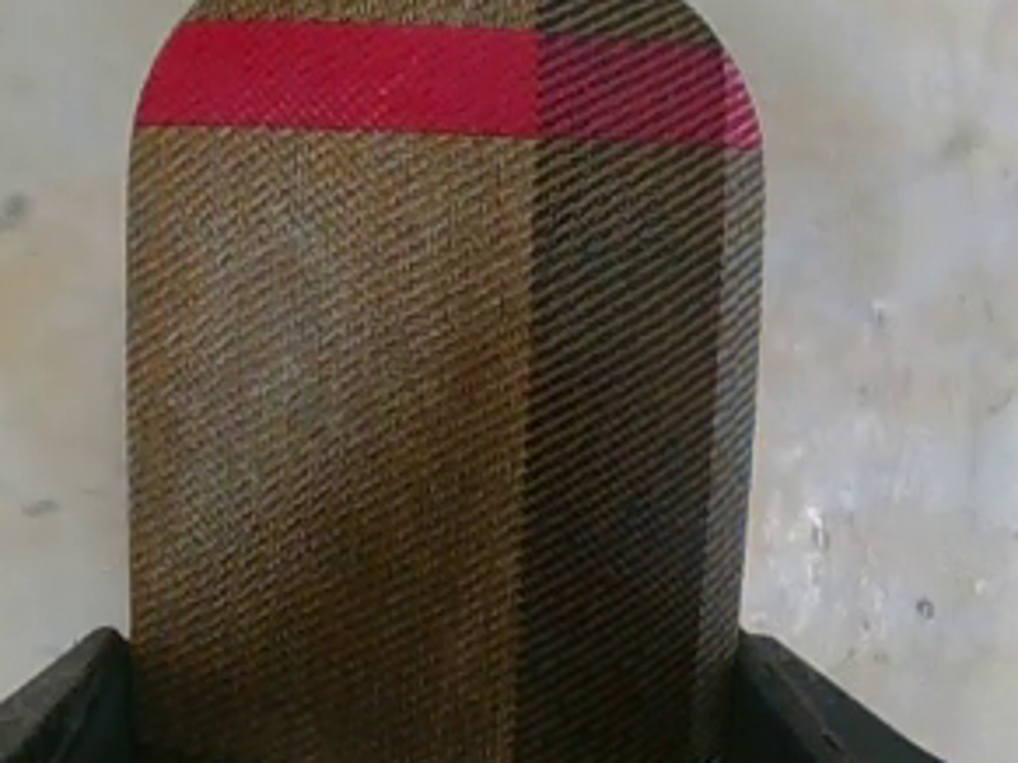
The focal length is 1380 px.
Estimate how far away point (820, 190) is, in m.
0.176
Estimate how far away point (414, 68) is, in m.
0.122
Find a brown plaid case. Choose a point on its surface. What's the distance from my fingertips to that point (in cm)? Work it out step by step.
Where the fingertips would meet: at (451, 660), depth ≈ 14.9 cm
Brown plaid case: at (442, 173), depth ≈ 12.2 cm
Ahead = object depth - fingertip depth = 12.2 - 14.9 = -2.7 cm
Right of the fingertips ≈ 0.0 cm
Down from the fingertips ≈ -4.7 cm
Total distance = √(ahead² + right² + down²) = √((-2.7)² + 0.0² + (-4.7)²) = 5.4 cm
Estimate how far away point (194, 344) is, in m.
0.126
